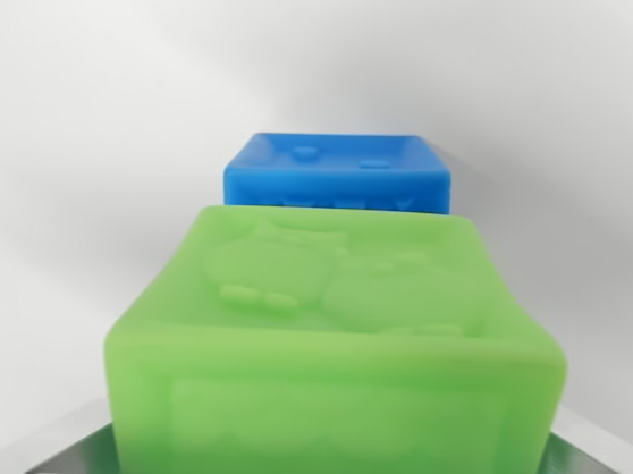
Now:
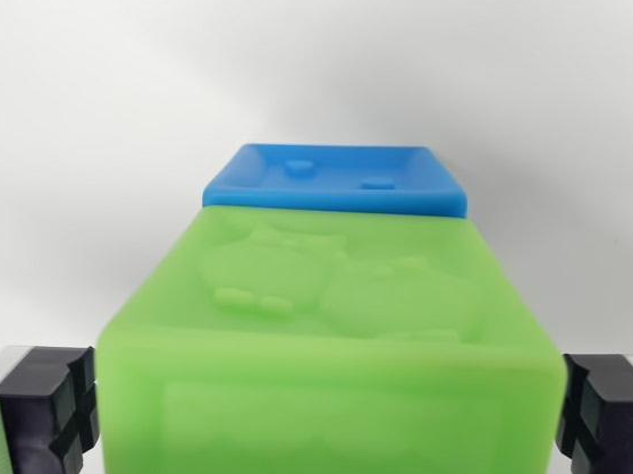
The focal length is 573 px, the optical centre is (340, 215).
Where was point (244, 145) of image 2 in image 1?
[255, 134]
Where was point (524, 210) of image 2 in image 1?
[508, 191]
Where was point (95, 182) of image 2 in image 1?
[122, 167]
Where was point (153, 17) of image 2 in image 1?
[175, 19]
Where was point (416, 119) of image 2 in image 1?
[411, 110]
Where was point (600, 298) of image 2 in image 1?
[578, 272]
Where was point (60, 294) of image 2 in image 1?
[90, 269]
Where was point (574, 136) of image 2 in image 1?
[552, 124]
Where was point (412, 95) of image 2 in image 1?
[406, 88]
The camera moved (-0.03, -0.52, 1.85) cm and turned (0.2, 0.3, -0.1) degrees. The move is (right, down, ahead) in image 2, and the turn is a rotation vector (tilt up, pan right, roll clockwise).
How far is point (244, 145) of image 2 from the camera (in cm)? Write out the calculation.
In image 1: (255, 134)
Lens distortion: small
With the camera's turn undone = (255, 134) rotated by (-0.2, -0.3, 0.1) degrees = (252, 136)
Parallax in y = 136 - 145 = -9 px, too small to triangulate
Depth ≈ 16.1 cm
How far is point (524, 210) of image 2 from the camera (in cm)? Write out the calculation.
In image 1: (508, 191)
Lens distortion: small
With the camera's turn undone = (508, 191) rotated by (-0.2, -0.3, 0.1) degrees = (505, 193)
Parallax in x = 505 - 524 = -19 px
Pixels from centre = 505 - 340 = 165 px
Depth = (focal length · move right - pixels from centre · move ahead) / parallax = (573 · (-0.03) - 165 · 1.85) / (-19) = (-17.19 - 305.25) / (-19) = -322.44 / (-19) = 17.0 cm
